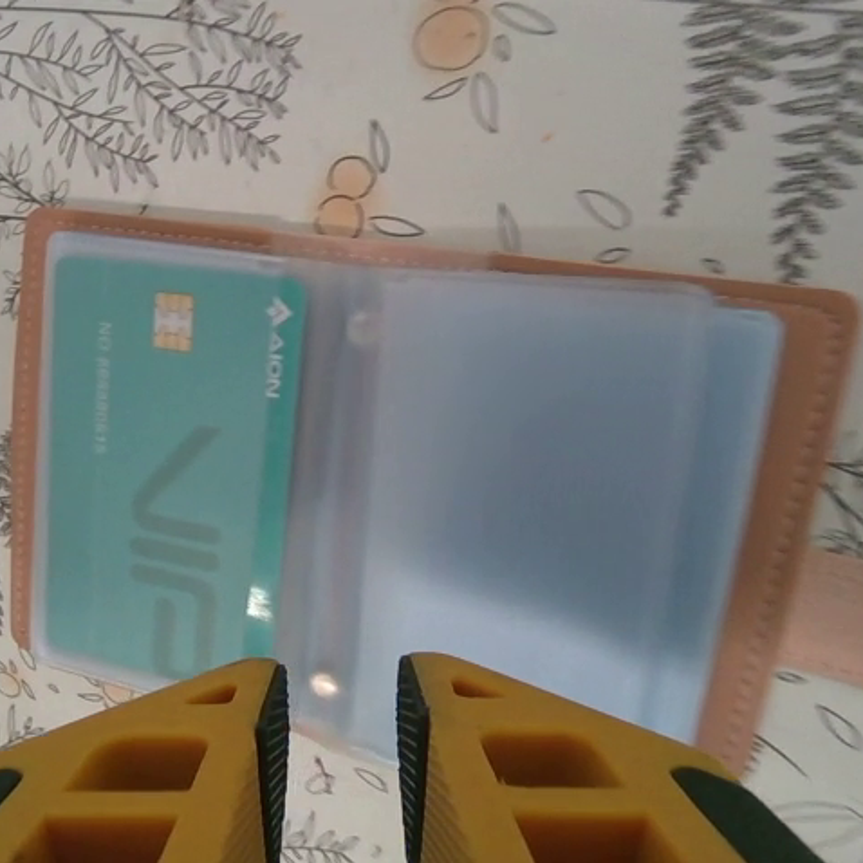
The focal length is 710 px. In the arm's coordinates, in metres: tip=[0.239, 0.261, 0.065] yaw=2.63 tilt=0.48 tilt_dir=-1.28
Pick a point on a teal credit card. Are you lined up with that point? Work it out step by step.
Teal credit card: pixel (167, 470)
Going straight down, the gripper lands at: (425, 582)
Error right in the picture ≈ -0.053 m
Error up in the picture ≈ 0.019 m
Picture right, in the arm's axes = (cos(yaw), sin(yaw)) = (cos(2.63), sin(2.63)) = (-0.872, 0.490)
Picture up, in the arm's axes = (-sin(yaw), cos(yaw)) = (-0.490, -0.872)
Move = error right * picture right + error up * picture up = -0.053 * (-0.872, 0.490) + 0.019 * (-0.490, -0.872) = (0.037, -0.043) m
Goal = tip + move = (0.239, 0.261) + (0.037, -0.043) = (0.276, 0.218) m
Length of the move = sqrt(0.037^2 + (-0.043)^2) = 0.057 m
Lined up (within 0.02 m)? 0.057 >= 0.02, so no
